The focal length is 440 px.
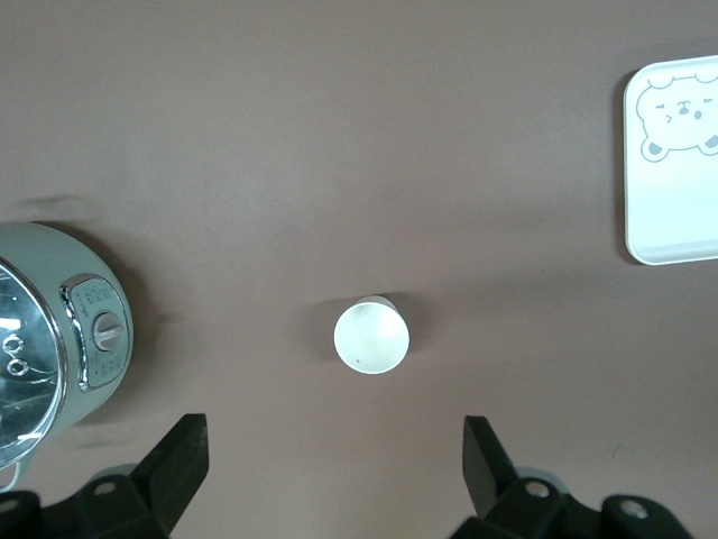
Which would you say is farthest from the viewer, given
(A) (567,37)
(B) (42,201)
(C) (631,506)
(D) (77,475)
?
(D) (77,475)

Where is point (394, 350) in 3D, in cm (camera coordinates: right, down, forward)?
(3.4, 8.2, 46.8)

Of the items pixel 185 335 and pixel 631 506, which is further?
pixel 185 335

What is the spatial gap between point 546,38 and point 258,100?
1.076 feet

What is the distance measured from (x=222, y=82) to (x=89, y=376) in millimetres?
348

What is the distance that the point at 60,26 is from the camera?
0.488 meters

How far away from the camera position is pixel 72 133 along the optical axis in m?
0.507

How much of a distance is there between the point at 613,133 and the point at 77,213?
635mm

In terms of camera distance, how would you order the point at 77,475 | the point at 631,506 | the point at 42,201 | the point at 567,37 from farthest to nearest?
the point at 77,475, the point at 42,201, the point at 567,37, the point at 631,506

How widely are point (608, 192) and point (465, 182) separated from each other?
0.166 m

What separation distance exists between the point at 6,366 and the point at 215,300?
25.0 cm

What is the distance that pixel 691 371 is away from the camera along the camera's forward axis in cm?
53.1

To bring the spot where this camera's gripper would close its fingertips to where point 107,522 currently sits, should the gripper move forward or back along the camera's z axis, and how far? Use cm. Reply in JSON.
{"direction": "back", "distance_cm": 7.0}

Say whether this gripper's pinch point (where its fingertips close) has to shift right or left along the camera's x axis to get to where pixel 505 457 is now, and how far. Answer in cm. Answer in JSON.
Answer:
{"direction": "right", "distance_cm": 5.0}

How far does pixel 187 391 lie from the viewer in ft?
1.827

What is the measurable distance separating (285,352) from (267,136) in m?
0.260

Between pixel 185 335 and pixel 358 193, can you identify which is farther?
pixel 185 335

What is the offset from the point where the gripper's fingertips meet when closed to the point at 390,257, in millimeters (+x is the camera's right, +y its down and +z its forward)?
(44, -82, 356)

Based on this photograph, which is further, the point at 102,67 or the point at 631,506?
the point at 102,67

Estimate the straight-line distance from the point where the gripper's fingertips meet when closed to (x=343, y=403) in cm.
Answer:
40.2

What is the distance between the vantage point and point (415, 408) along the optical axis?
55.1cm

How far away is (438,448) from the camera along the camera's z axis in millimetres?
559

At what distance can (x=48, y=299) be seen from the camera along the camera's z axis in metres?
0.408

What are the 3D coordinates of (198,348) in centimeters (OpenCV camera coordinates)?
(-20.8, 9.4, 54.7)

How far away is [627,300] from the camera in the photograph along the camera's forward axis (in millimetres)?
520

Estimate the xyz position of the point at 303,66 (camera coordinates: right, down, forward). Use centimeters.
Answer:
(-6.7, -23.3, 48.7)

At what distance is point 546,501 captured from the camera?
0.103 m
